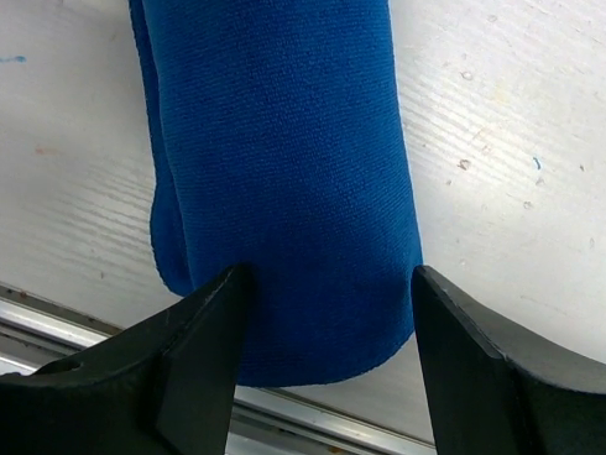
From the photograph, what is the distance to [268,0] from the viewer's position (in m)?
0.134

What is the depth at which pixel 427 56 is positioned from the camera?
0.624ft

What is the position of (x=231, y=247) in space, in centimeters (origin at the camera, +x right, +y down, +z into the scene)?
(-2.1, 0.6, 14.7)

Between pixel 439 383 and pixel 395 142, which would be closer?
pixel 439 383

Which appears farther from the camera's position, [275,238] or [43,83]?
[43,83]

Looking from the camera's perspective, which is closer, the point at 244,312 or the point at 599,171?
the point at 244,312

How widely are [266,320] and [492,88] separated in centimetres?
12.9

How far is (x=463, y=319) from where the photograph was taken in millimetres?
98

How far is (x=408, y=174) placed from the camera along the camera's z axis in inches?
6.29

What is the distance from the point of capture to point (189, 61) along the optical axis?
14.3 cm

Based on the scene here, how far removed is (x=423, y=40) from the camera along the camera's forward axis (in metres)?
0.190

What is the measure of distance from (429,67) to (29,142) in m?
0.160

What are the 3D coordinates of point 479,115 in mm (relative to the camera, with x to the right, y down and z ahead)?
(72, -46, 193)

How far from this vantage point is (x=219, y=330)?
11.5 centimetres

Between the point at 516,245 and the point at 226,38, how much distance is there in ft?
0.460

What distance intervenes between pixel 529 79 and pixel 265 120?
0.392ft

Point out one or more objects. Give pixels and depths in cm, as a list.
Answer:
- aluminium rail [299, 435]: 20.8 cm
- bright blue towel [275, 126]: 13.8 cm

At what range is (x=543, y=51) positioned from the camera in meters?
0.190
